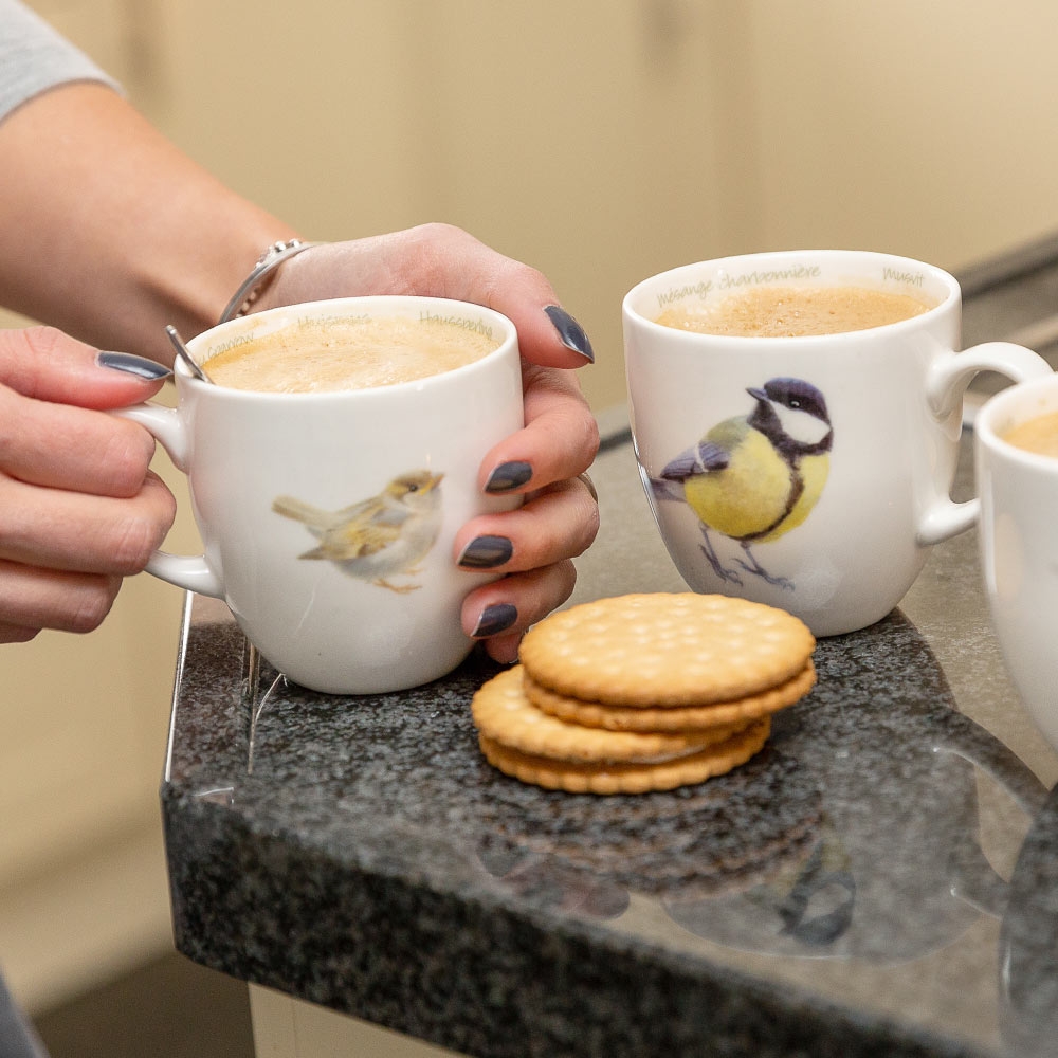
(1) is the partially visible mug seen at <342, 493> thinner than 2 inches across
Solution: No
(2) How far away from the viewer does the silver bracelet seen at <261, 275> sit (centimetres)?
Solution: 65.4 centimetres
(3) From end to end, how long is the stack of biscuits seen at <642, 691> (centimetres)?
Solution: 7.4 centimetres
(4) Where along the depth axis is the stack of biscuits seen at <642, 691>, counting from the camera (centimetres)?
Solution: 45.7 centimetres
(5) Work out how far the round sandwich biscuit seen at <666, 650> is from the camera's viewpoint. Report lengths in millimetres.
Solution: 473 millimetres
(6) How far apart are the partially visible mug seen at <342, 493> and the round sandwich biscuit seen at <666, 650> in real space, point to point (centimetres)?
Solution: 8.3 centimetres
